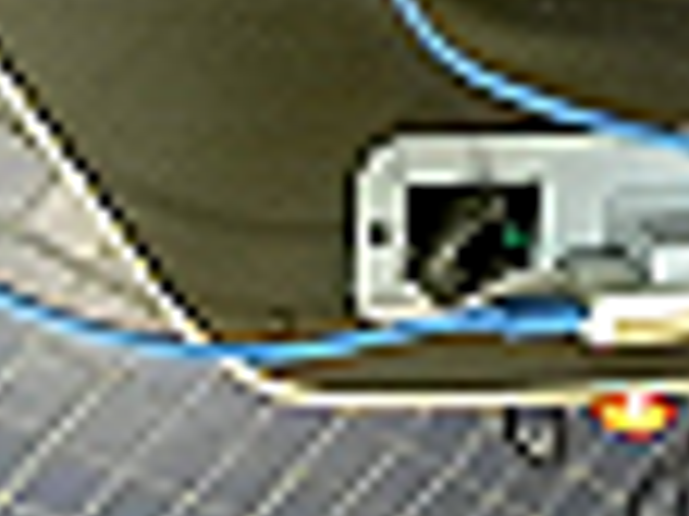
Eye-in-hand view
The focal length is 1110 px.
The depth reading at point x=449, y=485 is 78.7cm.
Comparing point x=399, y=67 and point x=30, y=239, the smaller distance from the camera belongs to point x=399, y=67.
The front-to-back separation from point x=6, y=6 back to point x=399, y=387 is 5.8cm.
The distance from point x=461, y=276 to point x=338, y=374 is 4.2cm.
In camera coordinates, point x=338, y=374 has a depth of 29.1cm.
